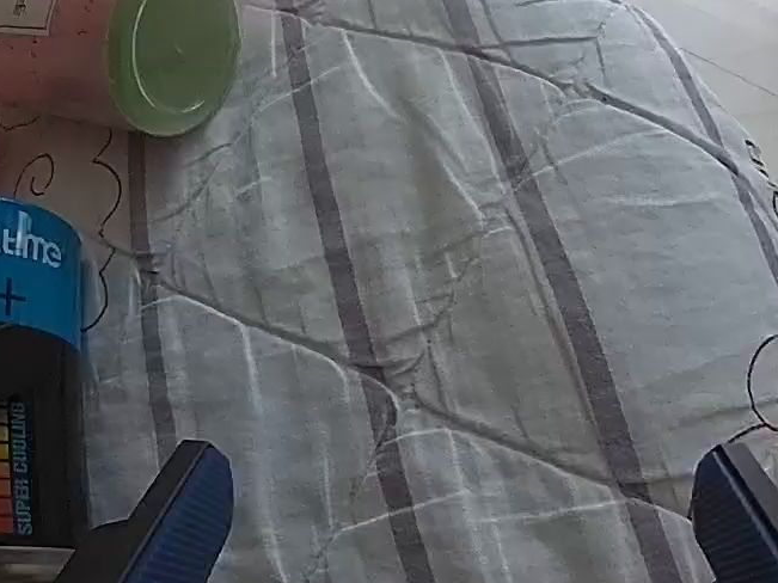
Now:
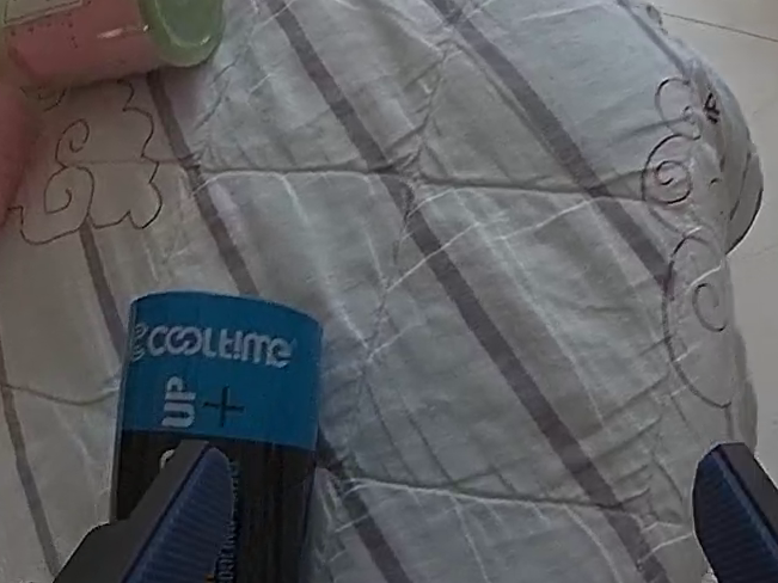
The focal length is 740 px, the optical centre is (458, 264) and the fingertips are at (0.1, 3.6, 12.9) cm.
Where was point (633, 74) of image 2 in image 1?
[732, 322]
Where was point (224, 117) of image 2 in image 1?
[197, 219]
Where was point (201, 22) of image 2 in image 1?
[194, 82]
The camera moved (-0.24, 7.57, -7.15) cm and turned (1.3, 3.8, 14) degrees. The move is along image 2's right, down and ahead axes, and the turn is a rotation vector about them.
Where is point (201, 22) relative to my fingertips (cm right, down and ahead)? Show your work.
In image 1: (194, 82)
Lens distortion: too large to triangulate
Depth ≈ 30.4 cm
Right of the camera ≈ -11.5 cm
Down from the camera ≈ -10.8 cm
Offset = (right, down, depth) - fingertips = (-11.5, -10.8, 30.4) - (0.1, 3.6, 12.9) = (-11.6, -14.4, 17.5) cm
If I closed now, would that point be between the fingertips? no
